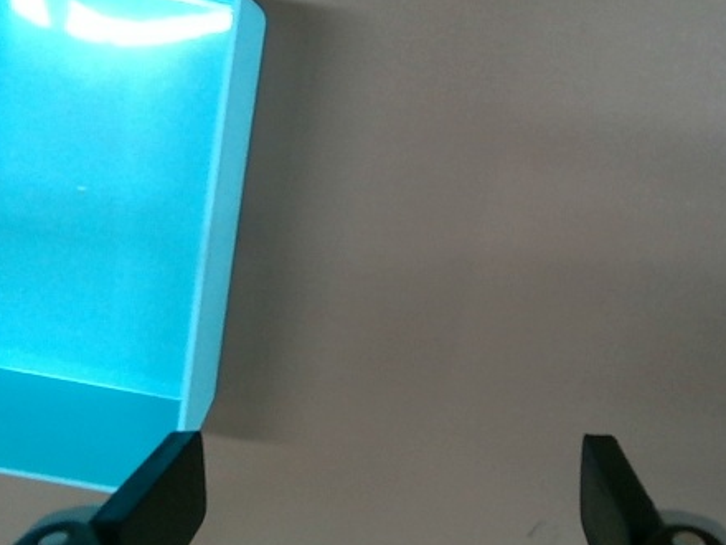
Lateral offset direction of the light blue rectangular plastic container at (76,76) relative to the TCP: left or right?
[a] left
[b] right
[a] left
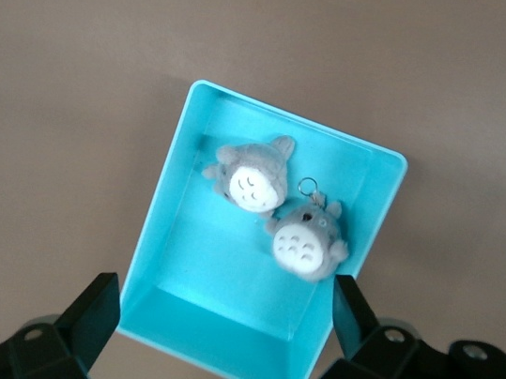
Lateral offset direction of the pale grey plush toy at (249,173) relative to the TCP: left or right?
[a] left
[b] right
[b] right
